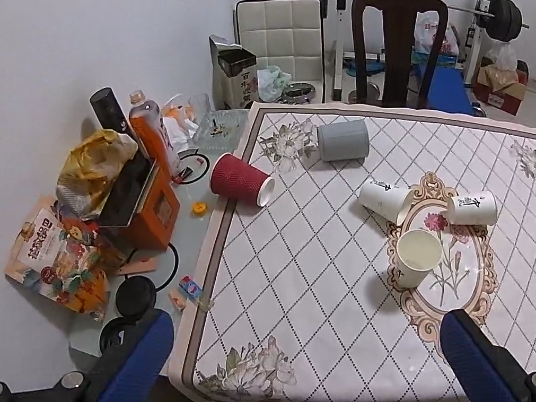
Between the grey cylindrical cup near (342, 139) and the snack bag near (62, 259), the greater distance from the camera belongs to the grey cylindrical cup.
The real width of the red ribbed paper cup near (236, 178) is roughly 7.3 centimetres.
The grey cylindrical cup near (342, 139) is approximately 10.8 centimetres in width.
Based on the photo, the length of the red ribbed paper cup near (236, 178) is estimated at 13.0 centimetres.
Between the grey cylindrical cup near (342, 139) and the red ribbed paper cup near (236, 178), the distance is 23.4 centimetres.
